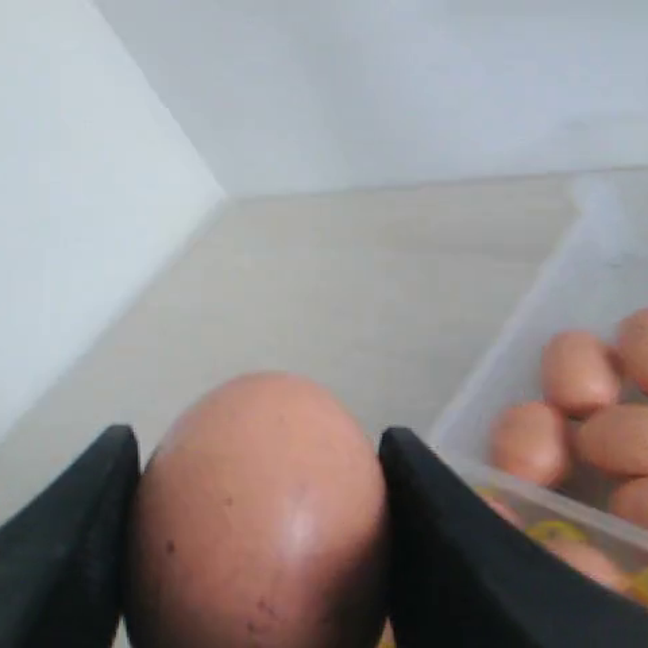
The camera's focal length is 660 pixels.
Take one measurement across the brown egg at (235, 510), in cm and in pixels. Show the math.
Physical size ≈ 3.8 cm
Edge pixels: (134, 510), (386, 510)
Size in pixels = 386 - 134 = 252 px
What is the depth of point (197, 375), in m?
0.691
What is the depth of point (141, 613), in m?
0.091
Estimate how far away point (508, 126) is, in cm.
60.3
